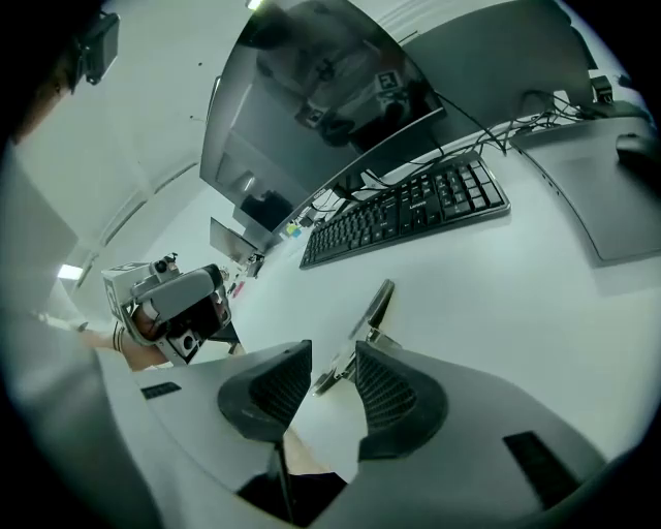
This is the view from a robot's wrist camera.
distance camera to the spot at pixel [250, 311]: 0.62 metres
the spot at pixel [435, 342] camera distance: 0.12 metres
distant one of the black keyboard, the spot at pixel [274, 251]: the spot at pixel [274, 251]
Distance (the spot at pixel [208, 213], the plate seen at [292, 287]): no plate in view
